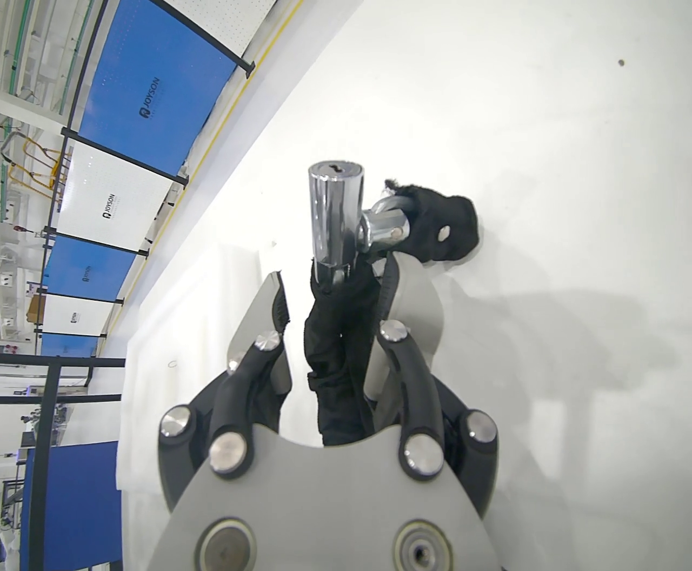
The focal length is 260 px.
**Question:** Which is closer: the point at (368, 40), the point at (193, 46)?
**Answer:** point at (368, 40)

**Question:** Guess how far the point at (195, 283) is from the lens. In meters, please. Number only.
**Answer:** 0.273

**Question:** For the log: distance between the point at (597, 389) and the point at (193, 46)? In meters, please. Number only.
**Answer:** 3.281

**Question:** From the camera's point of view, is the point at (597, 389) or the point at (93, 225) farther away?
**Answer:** point at (93, 225)

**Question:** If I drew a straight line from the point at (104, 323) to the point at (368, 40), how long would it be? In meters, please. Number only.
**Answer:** 6.135

